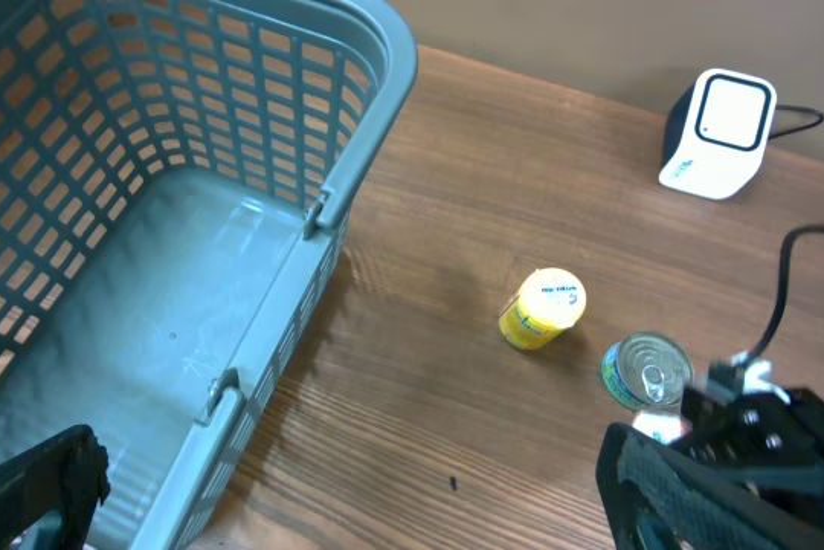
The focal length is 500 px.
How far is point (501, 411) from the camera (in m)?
0.489
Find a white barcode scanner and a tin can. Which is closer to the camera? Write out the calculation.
White barcode scanner: at (719, 122), depth ≈ 56.0 cm
Tin can: at (647, 372), depth ≈ 47.6 cm
Compare the depths: 47.6 < 56.0
Answer: tin can
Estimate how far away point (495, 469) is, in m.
0.466
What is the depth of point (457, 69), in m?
0.684
